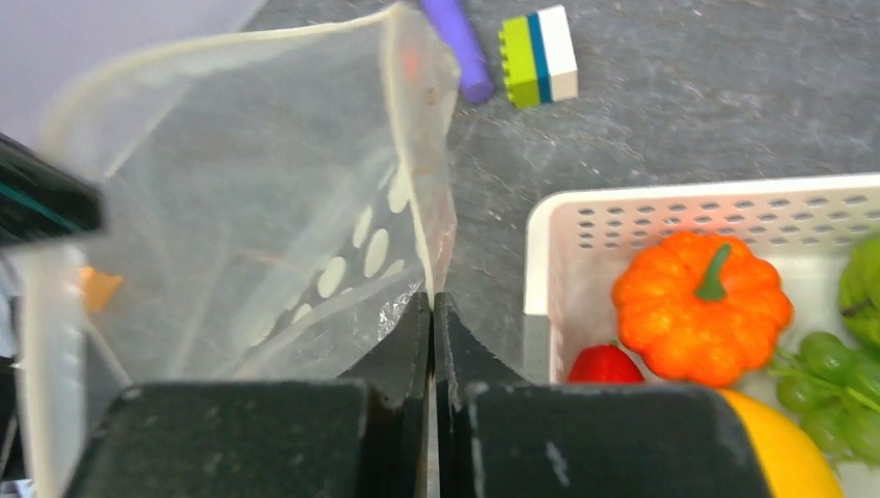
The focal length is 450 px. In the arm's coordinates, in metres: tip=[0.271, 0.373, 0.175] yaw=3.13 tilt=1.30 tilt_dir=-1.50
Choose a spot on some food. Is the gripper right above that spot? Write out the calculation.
Food: at (700, 301)
Going straight down, the gripper lands at: (504, 368)
Offset right in the picture ~ 0.108 m
Offset up in the picture ~ 0.020 m
Picture right, in the arm's axes = (cos(yaw), sin(yaw)) = (cos(3.13), sin(3.13)) = (-1.000, 0.012)
Picture up, in the arm's axes = (-sin(yaw), cos(yaw)) = (-0.012, -1.000)
Move = offset right * picture right + offset up * picture up = 0.108 * (-1.000, 0.012) + 0.020 * (-0.012, -1.000) = (-0.108, -0.019) m
Target = tip + move = (0.271, 0.373) + (-0.108, -0.019) = (0.163, 0.354) m
Length of the move = sqrt((-0.108)**2 + (-0.019)**2) = 0.110 m
Lined up (within 0.02 m)? 0.110 >= 0.02, so no
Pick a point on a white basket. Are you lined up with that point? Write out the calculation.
White basket: at (801, 217)
Going straight down, the gripper lands at: (504, 368)
Offset right in the picture ~ 0.164 m
Offset up in the picture ~ 0.062 m
Picture right, in the arm's axes = (cos(yaw), sin(yaw)) = (cos(3.13), sin(3.13)) = (-1.000, 0.012)
Picture up, in the arm's axes = (-sin(yaw), cos(yaw)) = (-0.012, -1.000)
Move = offset right * picture right + offset up * picture up = 0.164 * (-1.000, 0.012) + 0.062 * (-0.012, -1.000) = (-0.165, -0.060) m
Target = tip + move = (0.271, 0.373) + (-0.165, -0.060) = (0.106, 0.313) m
Length of the move = sqrt((-0.165)**2 + (-0.060)**2) = 0.176 m
Lined up (within 0.02 m)? 0.176 >= 0.02, so no
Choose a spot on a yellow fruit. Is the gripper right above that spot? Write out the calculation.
Yellow fruit: at (798, 472)
Going straight down, the gripper lands at: (504, 368)
Offset right in the picture ~ 0.127 m
Offset up in the picture ~ -0.056 m
Picture right, in the arm's axes = (cos(yaw), sin(yaw)) = (cos(3.13), sin(3.13)) = (-1.000, 0.012)
Picture up, in the arm's axes = (-sin(yaw), cos(yaw)) = (-0.012, -1.000)
Move = offset right * picture right + offset up * picture up = 0.127 * (-1.000, 0.012) + (-0.056) * (-0.012, -1.000) = (-0.126, 0.058) m
Target = tip + move = (0.271, 0.373) + (-0.126, 0.058) = (0.145, 0.431) m
Length of the move = sqrt((-0.126)**2 + 0.058**2) = 0.139 m
Lined up (within 0.02 m)? 0.139 >= 0.02, so no
